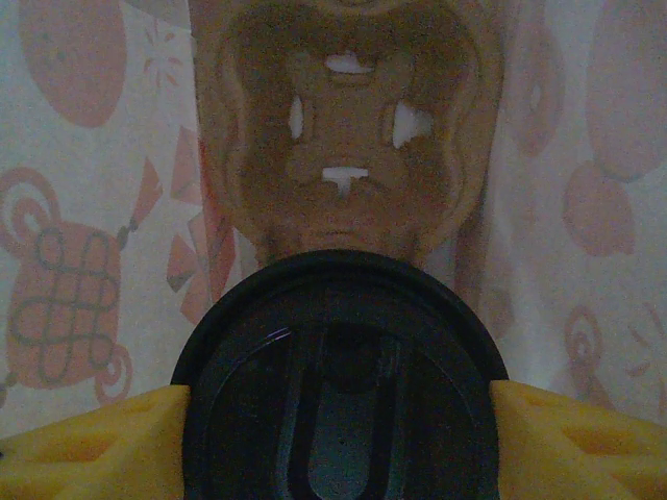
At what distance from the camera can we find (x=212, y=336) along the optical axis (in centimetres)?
9.4

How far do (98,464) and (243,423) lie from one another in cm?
2.8

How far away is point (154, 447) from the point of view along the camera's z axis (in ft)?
0.244

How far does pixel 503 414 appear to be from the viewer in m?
0.083

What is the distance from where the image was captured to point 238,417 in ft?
0.269

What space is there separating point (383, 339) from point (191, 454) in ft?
0.149

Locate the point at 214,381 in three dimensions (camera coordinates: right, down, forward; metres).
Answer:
(-0.024, 0.026, 0.082)

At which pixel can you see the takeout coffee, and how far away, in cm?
(340,385), 8.2 cm

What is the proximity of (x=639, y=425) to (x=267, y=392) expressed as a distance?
6.7 cm

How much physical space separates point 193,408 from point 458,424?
0.054 meters

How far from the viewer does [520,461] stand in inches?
2.99

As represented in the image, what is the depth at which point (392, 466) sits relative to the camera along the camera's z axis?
0.272 feet

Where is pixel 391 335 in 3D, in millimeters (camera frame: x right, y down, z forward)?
(11, 17, 81)

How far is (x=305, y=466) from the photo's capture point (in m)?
0.083

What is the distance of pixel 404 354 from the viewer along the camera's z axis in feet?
0.266
